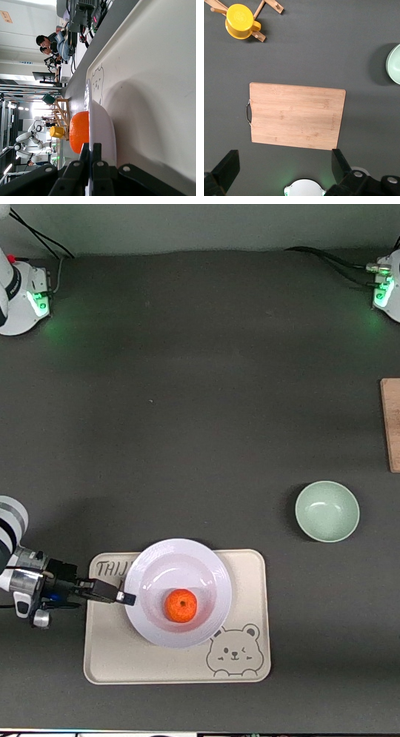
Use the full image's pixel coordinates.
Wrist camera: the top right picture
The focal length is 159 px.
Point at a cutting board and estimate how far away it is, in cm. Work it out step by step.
Pixel: (296, 116)
Edge pixels: (251, 112), (341, 120)
Apparent size = √((341 − 251)² + (120 − 112)²) = 90 px
Actual size ≈ 32.8 cm
Depth = focal length × actual size / apparent size = 159 × 32.8 / 90 = 57.9 cm
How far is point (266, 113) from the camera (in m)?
0.581
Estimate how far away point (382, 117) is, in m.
0.560
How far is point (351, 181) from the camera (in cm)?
9.8
